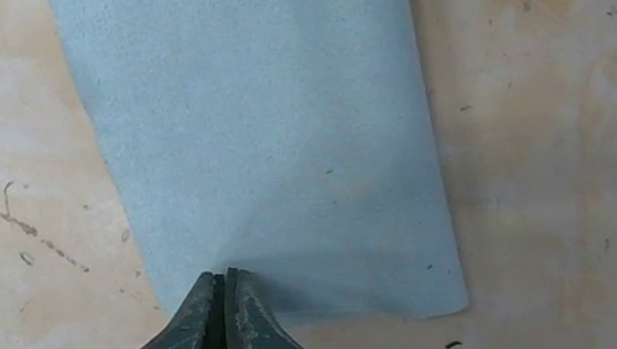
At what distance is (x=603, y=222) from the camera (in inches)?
5.39

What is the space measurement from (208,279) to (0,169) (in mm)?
57

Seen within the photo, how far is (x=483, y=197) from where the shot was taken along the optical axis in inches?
5.45

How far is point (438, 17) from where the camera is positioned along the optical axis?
0.425 ft

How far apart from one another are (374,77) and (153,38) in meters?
0.045

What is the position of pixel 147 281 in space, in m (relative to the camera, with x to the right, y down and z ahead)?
(-0.038, 0.025, 0.154)

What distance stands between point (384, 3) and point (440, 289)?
0.194ft

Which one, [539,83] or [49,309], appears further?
[49,309]

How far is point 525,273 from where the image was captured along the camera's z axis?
0.142 meters

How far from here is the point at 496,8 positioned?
128mm

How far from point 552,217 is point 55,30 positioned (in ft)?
0.357

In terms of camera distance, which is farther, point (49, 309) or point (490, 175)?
point (49, 309)

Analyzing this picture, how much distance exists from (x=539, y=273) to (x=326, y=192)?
0.046 meters

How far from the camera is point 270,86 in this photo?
13.6 centimetres

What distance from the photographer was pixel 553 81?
0.130 meters

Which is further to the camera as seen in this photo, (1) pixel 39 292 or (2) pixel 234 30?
(1) pixel 39 292

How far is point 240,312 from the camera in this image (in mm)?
116

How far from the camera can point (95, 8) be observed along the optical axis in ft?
0.447

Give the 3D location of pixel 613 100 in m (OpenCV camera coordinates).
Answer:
(0.056, -0.014, 0.130)

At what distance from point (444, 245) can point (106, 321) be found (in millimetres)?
81

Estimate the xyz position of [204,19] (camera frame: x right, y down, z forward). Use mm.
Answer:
(-21, -31, 134)
